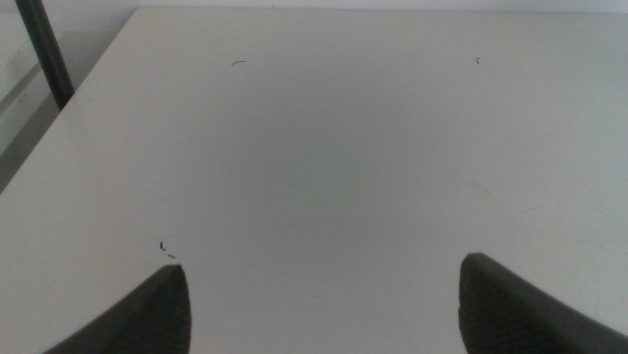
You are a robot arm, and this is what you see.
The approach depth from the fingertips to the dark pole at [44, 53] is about 30 centimeters.
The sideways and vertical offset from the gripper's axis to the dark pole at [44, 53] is 24 centimeters left and 3 centimeters up.
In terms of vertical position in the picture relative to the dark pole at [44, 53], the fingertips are further down.
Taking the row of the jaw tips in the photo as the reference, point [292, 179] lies above it.
